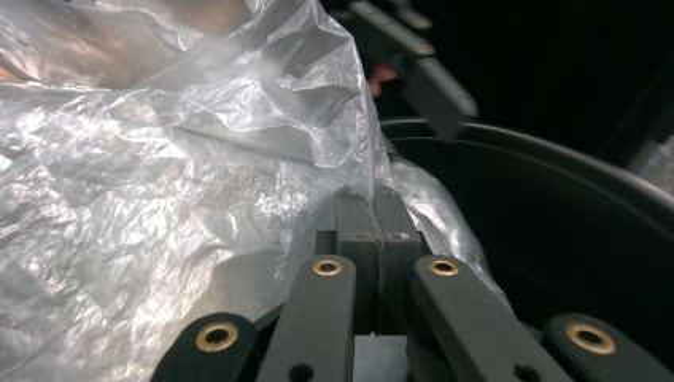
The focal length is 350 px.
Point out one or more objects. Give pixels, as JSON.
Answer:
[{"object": "film", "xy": [159, 174]}]

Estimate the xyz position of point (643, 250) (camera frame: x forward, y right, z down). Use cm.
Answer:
(20.6, 18.4, 3.6)

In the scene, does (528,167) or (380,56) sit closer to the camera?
(380,56)

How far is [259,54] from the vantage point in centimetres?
15.0

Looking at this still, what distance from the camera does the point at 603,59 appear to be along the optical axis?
1.19 metres

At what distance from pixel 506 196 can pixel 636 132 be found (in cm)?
131.8

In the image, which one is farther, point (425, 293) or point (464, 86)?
point (464, 86)

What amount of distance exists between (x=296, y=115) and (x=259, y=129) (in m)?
0.02

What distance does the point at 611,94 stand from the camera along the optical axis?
119.0 centimetres

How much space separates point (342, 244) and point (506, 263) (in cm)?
24.0

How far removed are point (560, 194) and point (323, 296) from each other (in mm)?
241

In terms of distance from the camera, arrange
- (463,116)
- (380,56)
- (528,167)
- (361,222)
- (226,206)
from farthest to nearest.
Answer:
(528,167) > (380,56) > (463,116) > (226,206) > (361,222)

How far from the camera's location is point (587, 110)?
1272 mm

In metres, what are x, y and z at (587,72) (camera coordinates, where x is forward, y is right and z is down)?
(1.240, 0.909, -0.428)

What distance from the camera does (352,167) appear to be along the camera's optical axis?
11.9 cm

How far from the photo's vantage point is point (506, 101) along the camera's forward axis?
1.48 metres

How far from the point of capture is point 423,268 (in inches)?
2.82

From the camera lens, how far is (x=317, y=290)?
0.213 ft
